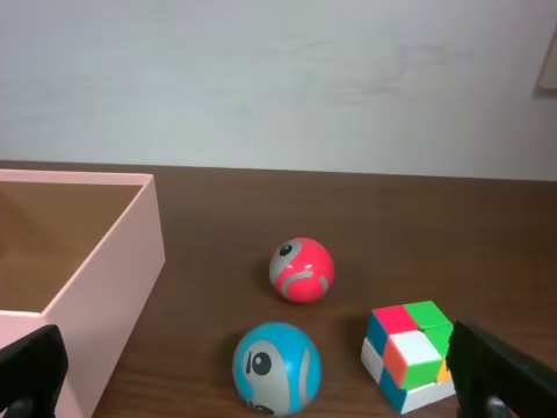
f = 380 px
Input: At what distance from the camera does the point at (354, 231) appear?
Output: 48 cm
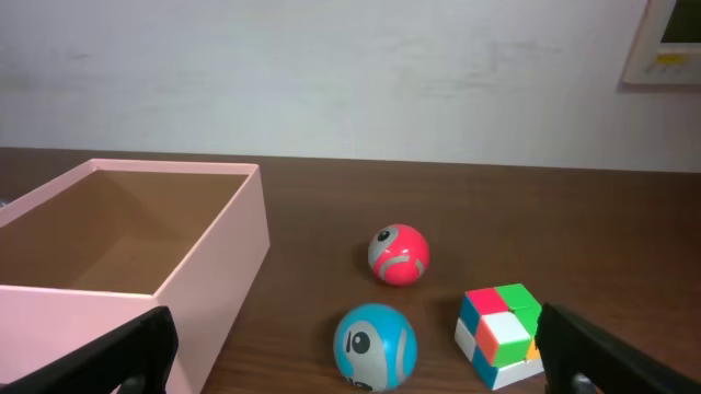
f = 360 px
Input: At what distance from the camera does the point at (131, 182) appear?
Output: 38 cm
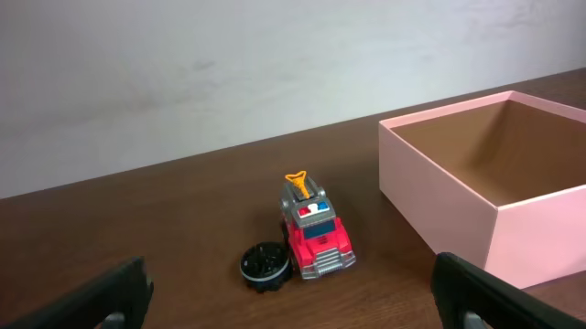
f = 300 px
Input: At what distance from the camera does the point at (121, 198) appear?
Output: 51 cm
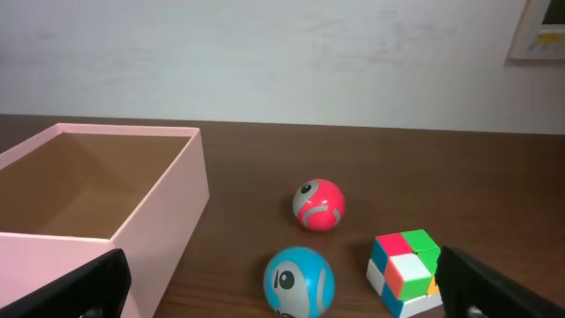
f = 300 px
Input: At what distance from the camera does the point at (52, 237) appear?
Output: 20 cm
